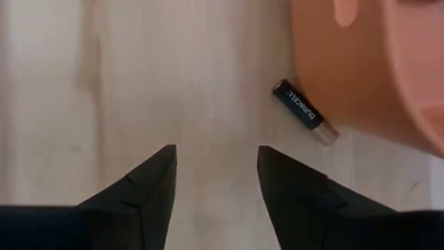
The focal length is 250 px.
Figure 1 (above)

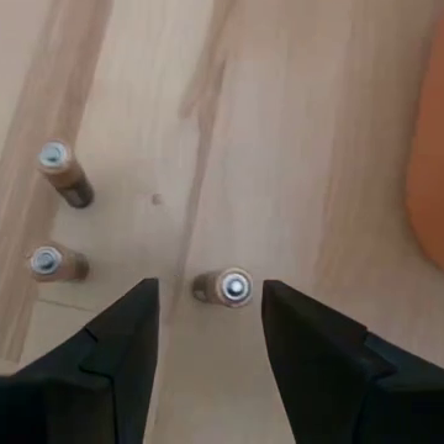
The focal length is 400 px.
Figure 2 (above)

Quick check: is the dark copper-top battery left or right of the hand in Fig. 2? Left
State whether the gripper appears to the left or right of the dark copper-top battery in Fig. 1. Left
